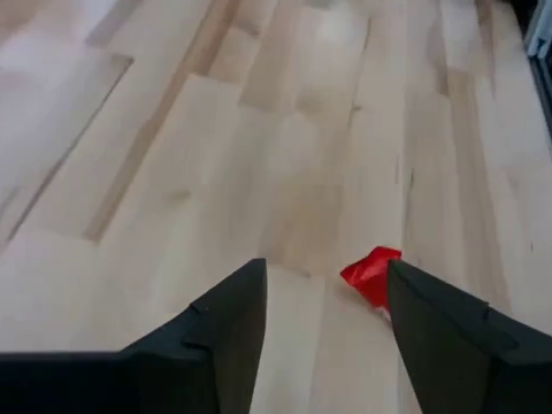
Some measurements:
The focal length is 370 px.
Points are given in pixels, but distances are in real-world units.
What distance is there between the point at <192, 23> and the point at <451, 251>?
28.3 cm
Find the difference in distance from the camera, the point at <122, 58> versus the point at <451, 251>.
5.3 cm
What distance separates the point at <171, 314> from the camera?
19.7 cm
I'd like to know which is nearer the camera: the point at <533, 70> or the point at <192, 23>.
The point at <192, 23>
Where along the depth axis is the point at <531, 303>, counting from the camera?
23.0 cm
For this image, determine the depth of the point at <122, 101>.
27.1 cm
